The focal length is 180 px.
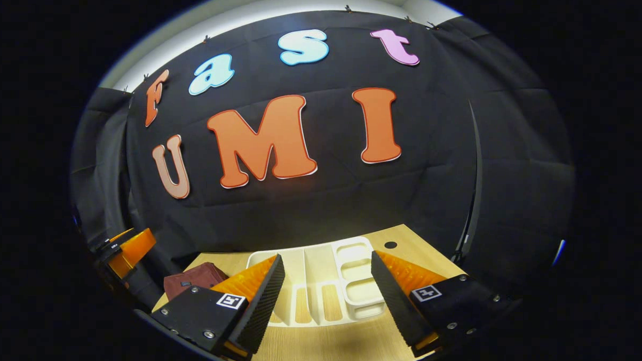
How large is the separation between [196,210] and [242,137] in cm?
44.9

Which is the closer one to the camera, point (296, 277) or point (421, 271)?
point (421, 271)

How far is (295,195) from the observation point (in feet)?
2.061

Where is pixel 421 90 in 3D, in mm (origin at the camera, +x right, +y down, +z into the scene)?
(415, -421, 515)

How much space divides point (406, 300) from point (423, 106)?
733 mm

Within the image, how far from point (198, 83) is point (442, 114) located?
3.455 feet

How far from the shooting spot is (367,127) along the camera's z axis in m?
0.570

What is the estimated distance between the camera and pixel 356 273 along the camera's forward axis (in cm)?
34.6

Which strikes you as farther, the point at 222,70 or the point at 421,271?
the point at 222,70

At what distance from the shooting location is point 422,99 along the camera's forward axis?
1.742 feet

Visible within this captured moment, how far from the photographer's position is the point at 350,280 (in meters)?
0.322

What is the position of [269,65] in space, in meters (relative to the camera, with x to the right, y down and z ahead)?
(-0.191, -0.497, 0.483)

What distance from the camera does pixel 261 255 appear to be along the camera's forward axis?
0.453 m

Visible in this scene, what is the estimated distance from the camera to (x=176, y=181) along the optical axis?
57.6 centimetres

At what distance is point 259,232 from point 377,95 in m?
0.787

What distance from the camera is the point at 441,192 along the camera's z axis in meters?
0.654

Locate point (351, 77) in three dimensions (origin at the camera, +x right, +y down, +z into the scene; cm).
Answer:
(11.2, -42.6, 50.7)

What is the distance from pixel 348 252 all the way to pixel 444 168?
59.6 cm

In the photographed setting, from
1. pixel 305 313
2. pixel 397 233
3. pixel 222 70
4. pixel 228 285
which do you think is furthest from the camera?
pixel 397 233

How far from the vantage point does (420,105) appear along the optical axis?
54.1 cm

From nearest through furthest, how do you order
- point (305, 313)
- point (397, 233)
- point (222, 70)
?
point (305, 313), point (222, 70), point (397, 233)

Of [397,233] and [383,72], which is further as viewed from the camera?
[397,233]

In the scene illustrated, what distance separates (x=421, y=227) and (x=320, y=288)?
0.596 metres
